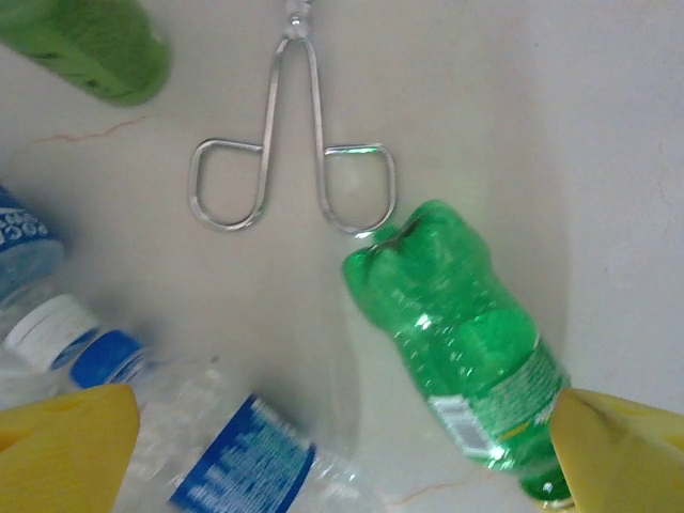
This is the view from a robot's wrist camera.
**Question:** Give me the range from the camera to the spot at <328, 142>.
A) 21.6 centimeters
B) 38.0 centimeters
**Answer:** A

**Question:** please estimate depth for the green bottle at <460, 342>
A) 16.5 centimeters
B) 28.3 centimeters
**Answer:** A

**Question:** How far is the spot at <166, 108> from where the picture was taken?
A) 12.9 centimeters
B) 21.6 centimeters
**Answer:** B

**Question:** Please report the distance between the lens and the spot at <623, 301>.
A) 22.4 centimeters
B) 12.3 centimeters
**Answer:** A

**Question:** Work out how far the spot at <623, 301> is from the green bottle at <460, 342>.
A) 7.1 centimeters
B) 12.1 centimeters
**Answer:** B

